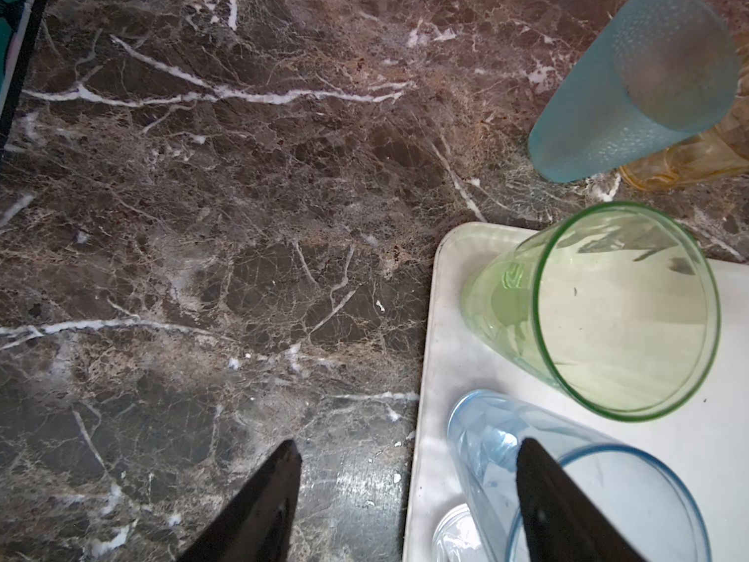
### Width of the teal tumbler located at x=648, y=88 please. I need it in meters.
About 0.071 meters

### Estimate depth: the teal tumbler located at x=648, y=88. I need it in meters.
About 0.180 meters

